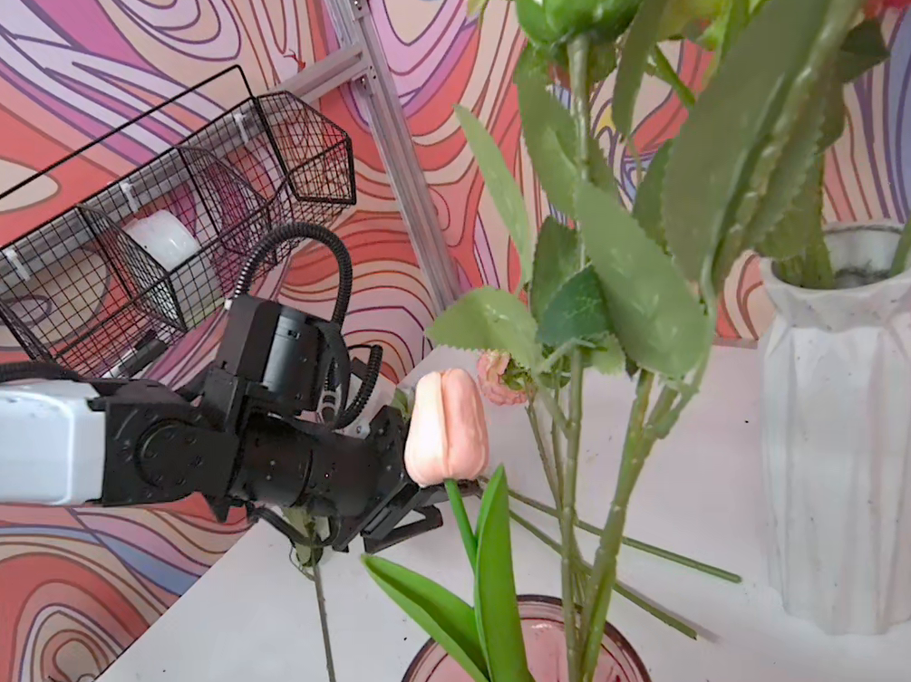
Operator: Toward which side of the frame must the pink flower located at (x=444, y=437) be moved to get to the white vase? Say left or right. Return JSON.
Robot: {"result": "right"}
Operator: Is the pink flower narrower than 1cm or not? Return JSON.
Robot: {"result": false}
